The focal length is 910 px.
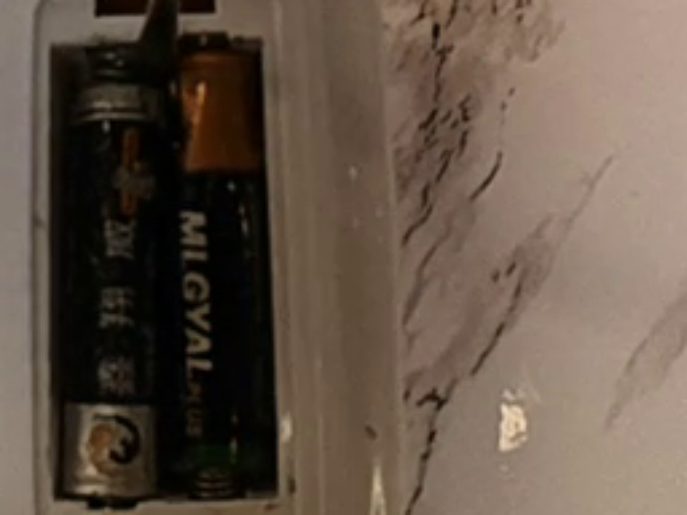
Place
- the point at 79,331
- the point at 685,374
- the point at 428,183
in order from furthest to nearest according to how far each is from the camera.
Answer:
the point at 428,183
the point at 685,374
the point at 79,331

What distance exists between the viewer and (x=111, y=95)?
8.8 centimetres

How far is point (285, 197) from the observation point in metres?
0.088

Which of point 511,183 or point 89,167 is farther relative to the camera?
point 511,183

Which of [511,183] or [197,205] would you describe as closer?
[197,205]

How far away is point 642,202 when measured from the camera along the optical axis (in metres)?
0.118

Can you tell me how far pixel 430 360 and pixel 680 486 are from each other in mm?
37

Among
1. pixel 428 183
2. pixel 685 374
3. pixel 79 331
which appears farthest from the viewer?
pixel 428 183

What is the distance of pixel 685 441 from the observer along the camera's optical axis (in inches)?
4.19

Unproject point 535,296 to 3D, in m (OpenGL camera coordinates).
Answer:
(0.026, -0.005, -0.119)

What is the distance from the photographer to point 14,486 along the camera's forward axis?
0.082 m

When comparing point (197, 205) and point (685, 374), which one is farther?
point (685, 374)

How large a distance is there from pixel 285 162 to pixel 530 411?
0.049 metres

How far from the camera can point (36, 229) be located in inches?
3.29

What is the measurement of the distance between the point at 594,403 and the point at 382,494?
0.122 ft

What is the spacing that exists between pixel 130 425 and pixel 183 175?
2.5 cm

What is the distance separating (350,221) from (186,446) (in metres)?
0.027

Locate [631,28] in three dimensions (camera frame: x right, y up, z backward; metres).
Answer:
(0.043, 0.032, -0.126)

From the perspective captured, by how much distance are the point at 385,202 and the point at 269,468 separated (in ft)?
0.095

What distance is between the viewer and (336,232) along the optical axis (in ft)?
0.293

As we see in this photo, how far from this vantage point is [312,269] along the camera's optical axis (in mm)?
88

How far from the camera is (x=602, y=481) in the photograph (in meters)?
0.109

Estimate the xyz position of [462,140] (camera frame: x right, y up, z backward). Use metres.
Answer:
(0.017, 0.017, -0.130)
